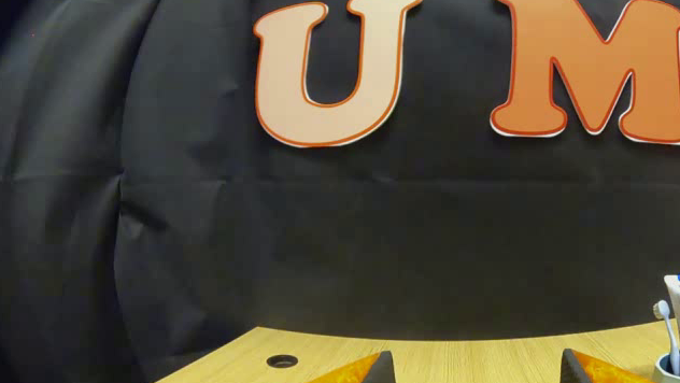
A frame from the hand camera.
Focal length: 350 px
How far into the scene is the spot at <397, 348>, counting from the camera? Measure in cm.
61.7 centimetres.

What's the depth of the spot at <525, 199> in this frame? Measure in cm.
51.2 centimetres.

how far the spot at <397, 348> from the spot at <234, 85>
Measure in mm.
699 millimetres.

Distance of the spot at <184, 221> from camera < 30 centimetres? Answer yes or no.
No.

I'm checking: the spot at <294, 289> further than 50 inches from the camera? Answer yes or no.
No.

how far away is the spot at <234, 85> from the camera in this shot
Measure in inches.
27.7 inches.

